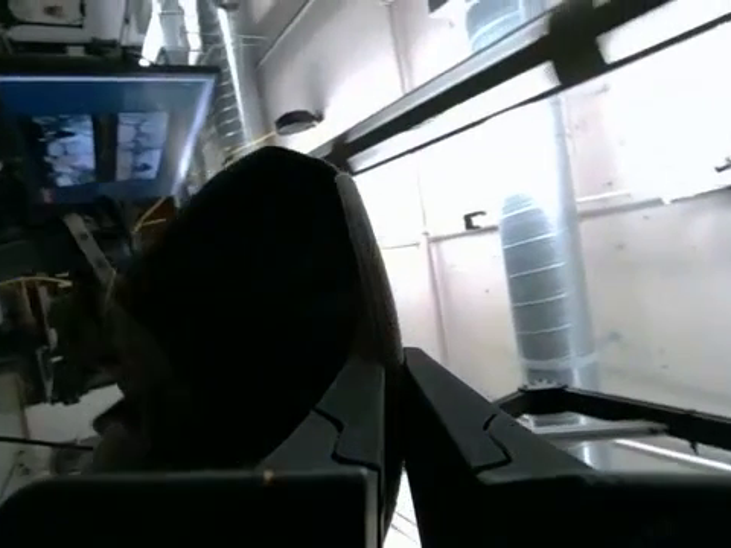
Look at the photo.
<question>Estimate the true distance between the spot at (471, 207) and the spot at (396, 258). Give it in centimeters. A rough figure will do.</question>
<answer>The distance is about 71 cm.</answer>
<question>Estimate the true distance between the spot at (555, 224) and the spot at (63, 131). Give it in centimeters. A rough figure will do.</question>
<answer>The distance is about 147 cm.</answer>
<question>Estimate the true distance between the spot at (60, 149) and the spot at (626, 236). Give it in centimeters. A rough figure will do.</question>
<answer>The distance is about 180 cm.</answer>
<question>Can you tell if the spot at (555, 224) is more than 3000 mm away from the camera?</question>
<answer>no</answer>
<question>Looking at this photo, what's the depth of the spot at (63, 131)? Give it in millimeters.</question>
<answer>The depth is 1047 mm.</answer>
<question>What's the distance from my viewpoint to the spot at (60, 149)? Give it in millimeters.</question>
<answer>Close to 1110 mm.</answer>
